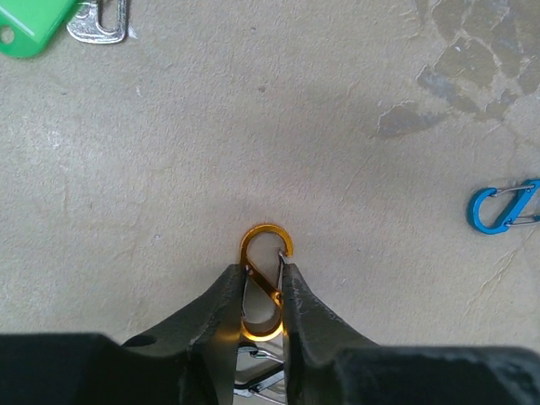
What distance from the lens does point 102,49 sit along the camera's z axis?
0.133 metres

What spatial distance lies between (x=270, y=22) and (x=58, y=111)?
8.6 cm

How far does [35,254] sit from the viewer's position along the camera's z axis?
0.455 ft

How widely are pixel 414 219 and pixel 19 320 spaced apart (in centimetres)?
17.0

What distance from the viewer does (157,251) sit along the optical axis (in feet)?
0.480

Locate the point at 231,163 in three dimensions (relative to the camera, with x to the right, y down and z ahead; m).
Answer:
(-0.015, -0.016, 0.147)

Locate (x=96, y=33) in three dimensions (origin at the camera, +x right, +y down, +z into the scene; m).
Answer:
(-0.062, -0.060, 0.131)

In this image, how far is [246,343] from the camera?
0.510 feet

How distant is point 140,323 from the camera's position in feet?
0.489

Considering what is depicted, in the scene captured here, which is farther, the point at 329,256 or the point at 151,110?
the point at 329,256

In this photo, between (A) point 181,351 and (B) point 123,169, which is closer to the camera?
(A) point 181,351

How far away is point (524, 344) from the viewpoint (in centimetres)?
18.5

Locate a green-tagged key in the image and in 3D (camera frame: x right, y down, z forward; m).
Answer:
(27,19), at (-0.081, -0.061, 0.125)

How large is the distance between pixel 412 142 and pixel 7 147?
16.0 centimetres

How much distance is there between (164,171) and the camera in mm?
143

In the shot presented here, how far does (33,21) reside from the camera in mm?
125

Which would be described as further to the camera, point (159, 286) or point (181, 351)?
point (159, 286)

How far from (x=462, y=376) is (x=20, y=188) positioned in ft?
0.499

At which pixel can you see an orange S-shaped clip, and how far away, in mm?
(266, 241), 154 mm
